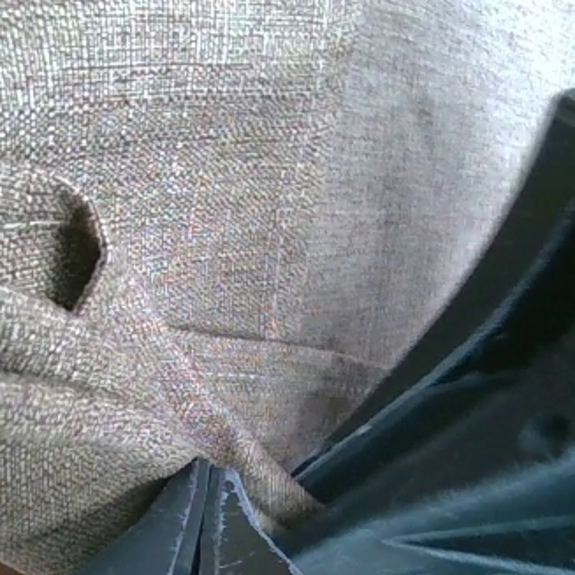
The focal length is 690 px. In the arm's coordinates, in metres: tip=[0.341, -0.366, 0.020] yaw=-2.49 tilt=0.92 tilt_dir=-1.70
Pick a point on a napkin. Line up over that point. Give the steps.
Napkin: at (197, 152)
Going straight down, the gripper lands at: (180, 468)
Error right in the image ≈ 0.004 m
Error up in the image ≈ 0.068 m
Image right, in the arm's axes = (cos(yaw), sin(yaw)) = (cos(-2.49), sin(-2.49)) = (-0.795, -0.606)
Image up, in the arm's axes = (-sin(yaw), cos(yaw)) = (0.606, -0.795)
Move = error right × image right + error up × image up = 0.004 × (-0.795, -0.606) + 0.068 × (0.606, -0.795) = (0.038, -0.056) m
Goal = tip + move = (0.341, -0.366) + (0.038, -0.056) = (0.379, -0.422) m
Length of the move = √(0.038² + (-0.056)²) = 0.068 m
Lined up to begin with (within 0.02 m)? 0.068 ≥ 0.02, so no
